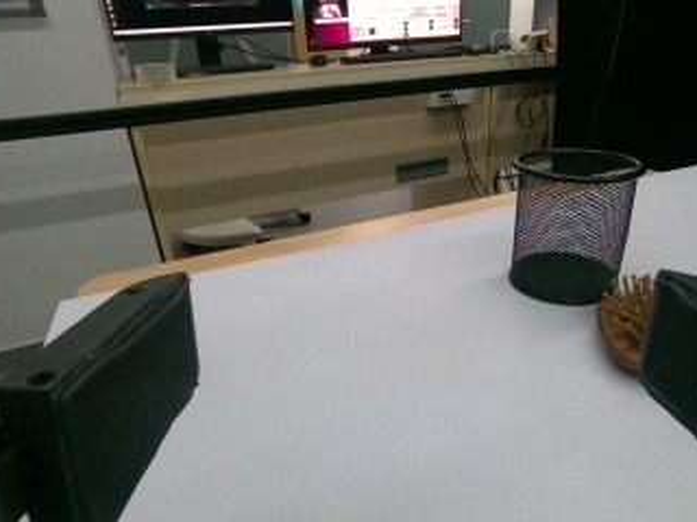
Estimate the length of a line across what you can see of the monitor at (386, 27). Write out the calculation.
Physical size ≈ 59.3 cm
Edges: (308, 27), (460, 27)
Apparent size = 460 − 308 = 152 px
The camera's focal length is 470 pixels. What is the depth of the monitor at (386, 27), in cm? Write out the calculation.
Depth = focal length × physical size ÷ apparent size = 470 × 59.3 ÷ 152 = 183.4 cm
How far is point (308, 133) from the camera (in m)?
1.471
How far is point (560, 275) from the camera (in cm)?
34.5
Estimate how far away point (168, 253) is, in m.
1.440
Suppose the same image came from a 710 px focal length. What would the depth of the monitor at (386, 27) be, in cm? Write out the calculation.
Depth = focal length × physical size ÷ apparent size = 710 × 59.3 ÷ 152 = 277.0 cm
